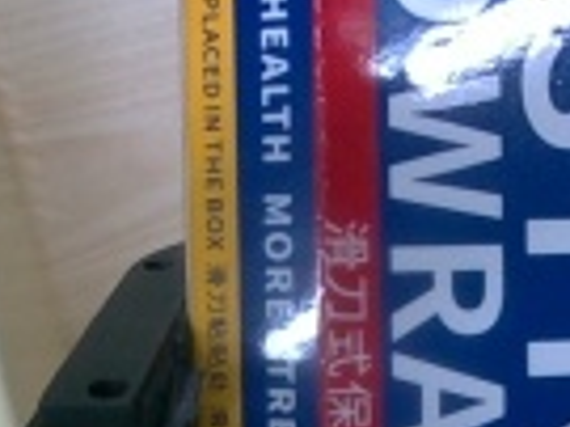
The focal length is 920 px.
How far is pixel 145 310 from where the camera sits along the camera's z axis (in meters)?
0.087

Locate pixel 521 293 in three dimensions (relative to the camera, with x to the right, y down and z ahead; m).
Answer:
(0.022, 0.007, 0.083)

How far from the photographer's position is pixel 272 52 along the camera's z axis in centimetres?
8.5

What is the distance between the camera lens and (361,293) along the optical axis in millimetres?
83

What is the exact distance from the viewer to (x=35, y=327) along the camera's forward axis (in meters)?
0.299

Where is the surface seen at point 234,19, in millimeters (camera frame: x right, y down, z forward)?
(-4, -18, 85)

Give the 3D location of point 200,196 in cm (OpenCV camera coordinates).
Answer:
(-0.7, -0.1, 8.5)

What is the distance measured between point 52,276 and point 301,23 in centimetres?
26.5

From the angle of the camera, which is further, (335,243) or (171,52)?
(171,52)

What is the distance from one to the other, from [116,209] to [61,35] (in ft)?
0.204

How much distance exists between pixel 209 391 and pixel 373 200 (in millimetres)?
23

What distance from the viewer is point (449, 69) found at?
8.4 centimetres

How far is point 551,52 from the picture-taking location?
0.084 meters

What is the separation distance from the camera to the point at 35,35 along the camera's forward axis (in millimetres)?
324

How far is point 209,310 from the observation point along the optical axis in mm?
84

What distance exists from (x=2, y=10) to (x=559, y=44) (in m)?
0.273

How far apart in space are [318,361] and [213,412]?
0.035 feet

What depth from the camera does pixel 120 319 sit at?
8.6 centimetres

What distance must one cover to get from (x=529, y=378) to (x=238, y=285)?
28mm
